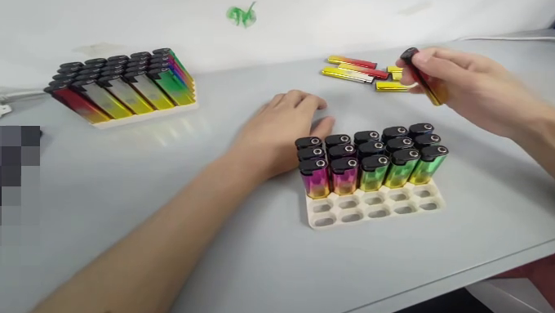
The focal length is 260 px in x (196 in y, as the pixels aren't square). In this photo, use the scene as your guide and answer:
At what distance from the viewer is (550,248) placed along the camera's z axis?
0.659ft

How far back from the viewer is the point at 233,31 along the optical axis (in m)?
0.352

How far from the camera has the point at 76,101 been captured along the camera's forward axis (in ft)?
1.054

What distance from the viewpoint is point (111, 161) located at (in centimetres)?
34.2

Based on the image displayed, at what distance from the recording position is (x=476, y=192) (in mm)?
228

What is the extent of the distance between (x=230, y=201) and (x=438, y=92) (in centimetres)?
22.2

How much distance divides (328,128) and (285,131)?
6.0 centimetres

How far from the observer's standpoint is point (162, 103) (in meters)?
0.346

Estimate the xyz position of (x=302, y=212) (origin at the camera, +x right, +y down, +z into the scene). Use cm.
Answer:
(2.5, 6.4, 25.8)

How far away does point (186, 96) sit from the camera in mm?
343

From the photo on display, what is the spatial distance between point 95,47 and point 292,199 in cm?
36.5

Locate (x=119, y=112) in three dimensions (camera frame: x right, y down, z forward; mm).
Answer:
(-182, -74, 350)

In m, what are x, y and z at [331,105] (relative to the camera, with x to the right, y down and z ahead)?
(0.071, -0.090, 0.338)

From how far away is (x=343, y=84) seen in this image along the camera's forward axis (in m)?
0.350

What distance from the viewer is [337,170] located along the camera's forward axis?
7.43 inches

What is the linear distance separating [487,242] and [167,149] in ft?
1.162
